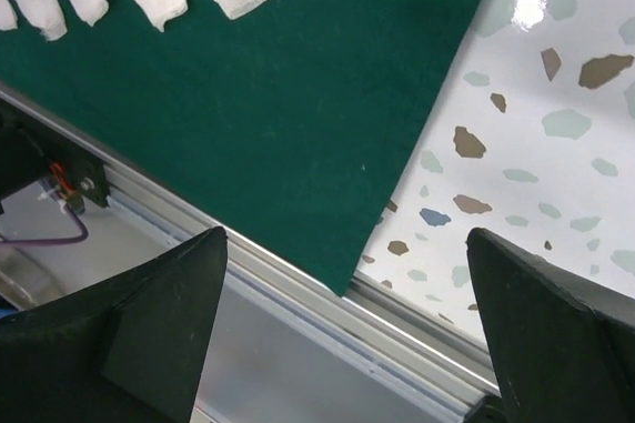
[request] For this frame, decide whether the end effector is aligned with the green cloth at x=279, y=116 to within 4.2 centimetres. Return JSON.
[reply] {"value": false}
